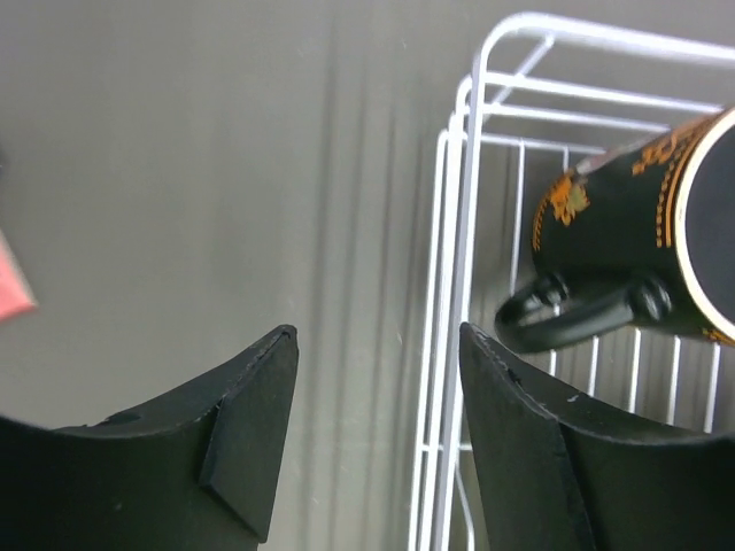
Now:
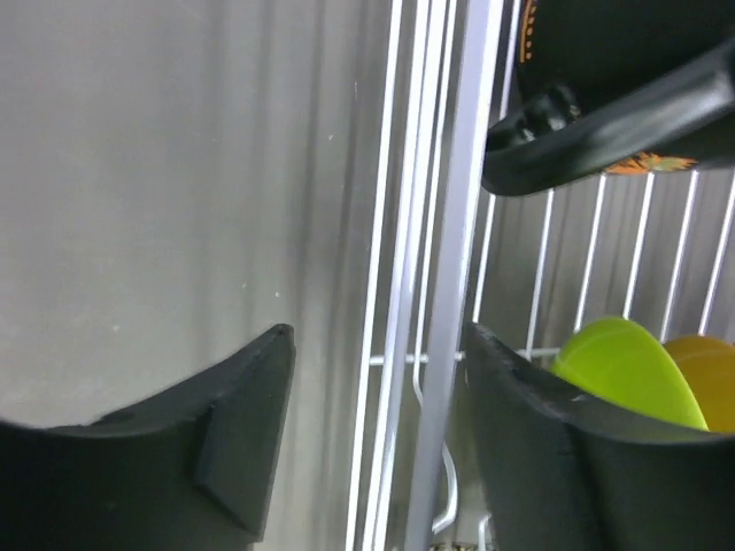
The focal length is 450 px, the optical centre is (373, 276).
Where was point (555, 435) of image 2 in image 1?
on the gripper
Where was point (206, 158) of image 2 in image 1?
out of view
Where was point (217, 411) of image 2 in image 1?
on the gripper
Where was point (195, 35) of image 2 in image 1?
out of view
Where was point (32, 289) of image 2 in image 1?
[259, 17]
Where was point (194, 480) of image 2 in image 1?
on the gripper
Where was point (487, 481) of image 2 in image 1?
on the gripper
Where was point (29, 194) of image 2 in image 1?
out of view
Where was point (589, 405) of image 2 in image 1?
on the gripper
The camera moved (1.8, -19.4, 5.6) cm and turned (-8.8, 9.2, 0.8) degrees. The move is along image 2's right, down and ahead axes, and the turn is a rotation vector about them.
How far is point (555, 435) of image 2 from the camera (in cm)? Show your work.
Match in image 1: it moves with the camera, so can't triangulate
Depth ≈ 6.8 cm
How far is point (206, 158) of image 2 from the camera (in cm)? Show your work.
Match in image 1: out of view, so can't triangulate
Depth ≈ 17.6 cm
